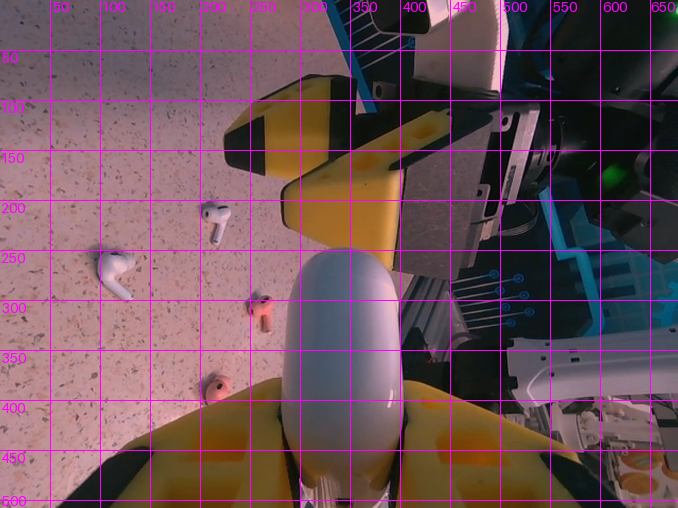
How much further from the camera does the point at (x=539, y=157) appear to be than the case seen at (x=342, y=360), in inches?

About 5.5 inches.

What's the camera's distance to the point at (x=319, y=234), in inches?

It's roughly 5.4 inches from the lens.

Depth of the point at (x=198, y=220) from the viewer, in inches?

That's 12.8 inches.

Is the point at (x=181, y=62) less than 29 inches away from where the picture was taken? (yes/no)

yes

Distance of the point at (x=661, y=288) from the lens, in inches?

Maybe 25.8 inches.

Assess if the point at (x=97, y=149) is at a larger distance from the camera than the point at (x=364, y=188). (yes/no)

yes

